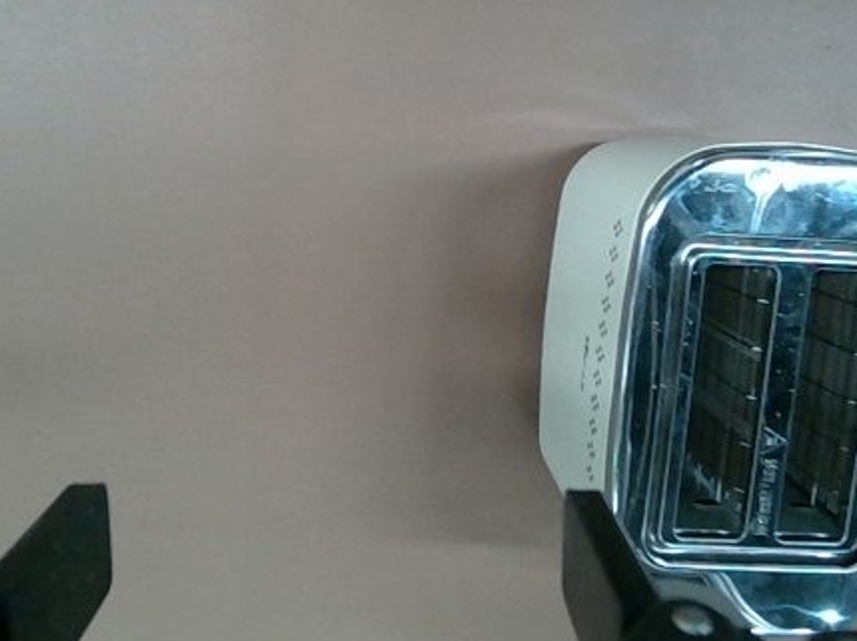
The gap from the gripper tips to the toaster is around 29 centimetres.
